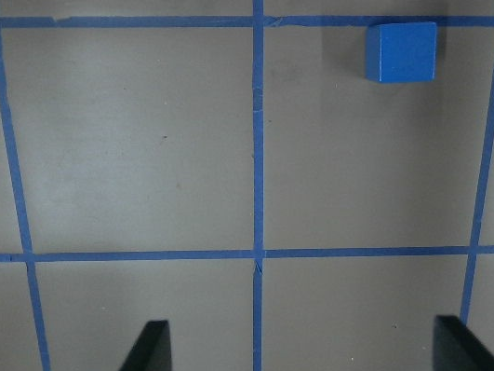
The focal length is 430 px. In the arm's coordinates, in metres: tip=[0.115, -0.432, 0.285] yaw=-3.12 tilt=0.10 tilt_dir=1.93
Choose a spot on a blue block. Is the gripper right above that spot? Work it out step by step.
Blue block: at (400, 49)
Spot straight below the gripper: (269, 170)
Gap right in the picture ≈ 0.114 m
Gap up in the picture ≈ 0.115 m
Picture right, in the arm's axes = (cos(yaw), sin(yaw)) = (cos(-3.12), sin(-3.12)) = (-1.000, -0.022)
Picture up, in the arm's axes = (-sin(yaw), cos(yaw)) = (0.022, -1.000)
Move = gap right × picture right + gap up × picture up = 0.114 × (-1.000, -0.022) + 0.115 × (0.022, -1.000) = (-0.111, -0.118) m
New position = tip + move = (0.115, -0.432) + (-0.111, -0.118) = (0.004, -0.550) m
Distance to move = √((-0.111)² + (-0.118)²) = 0.162 m
Lined up (within 0.02 m)? 0.162 ≥ 0.02, so no
